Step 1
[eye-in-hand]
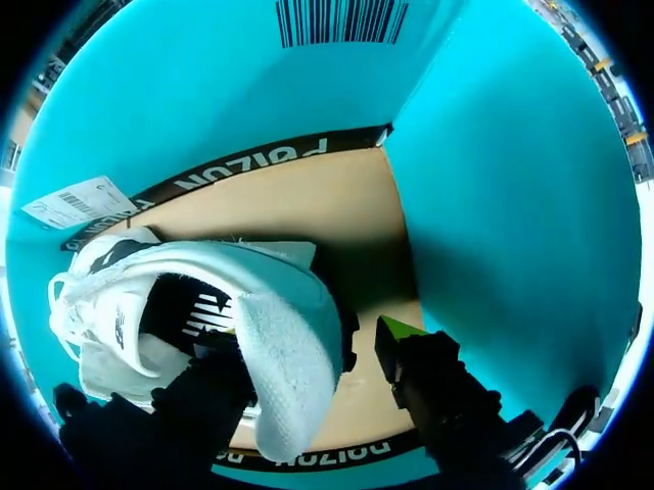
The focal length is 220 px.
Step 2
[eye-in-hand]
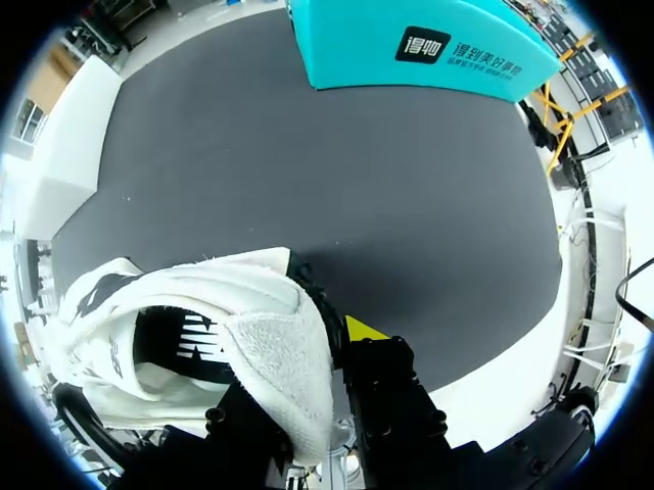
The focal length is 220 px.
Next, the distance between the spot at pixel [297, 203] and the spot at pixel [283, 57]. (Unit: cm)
Estimated: 22.8 cm.
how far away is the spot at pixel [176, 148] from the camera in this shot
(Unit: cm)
It's roughly 21.4 cm from the lens.
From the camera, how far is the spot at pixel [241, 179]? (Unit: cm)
Roughly 21.4 cm from the viewpoint.
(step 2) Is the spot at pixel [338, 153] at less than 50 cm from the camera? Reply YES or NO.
YES
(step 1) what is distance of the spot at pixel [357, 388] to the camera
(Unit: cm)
14.7 cm, roughly.
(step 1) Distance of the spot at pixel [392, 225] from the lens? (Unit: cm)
15.4 cm from the camera.
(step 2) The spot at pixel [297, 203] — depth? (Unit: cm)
It's 21.4 cm away.
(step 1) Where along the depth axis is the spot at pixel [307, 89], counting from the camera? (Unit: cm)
Its depth is about 7.7 cm.
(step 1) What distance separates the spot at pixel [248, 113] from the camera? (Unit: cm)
Roughly 8.4 cm.
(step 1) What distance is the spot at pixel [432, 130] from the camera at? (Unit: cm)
Close to 8.6 cm.
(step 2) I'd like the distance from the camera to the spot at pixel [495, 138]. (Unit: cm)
Looks like 22.5 cm.
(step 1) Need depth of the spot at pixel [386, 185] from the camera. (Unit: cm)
Depth: 15.5 cm.
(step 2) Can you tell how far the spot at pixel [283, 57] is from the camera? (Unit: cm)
I'd say 22.2 cm.
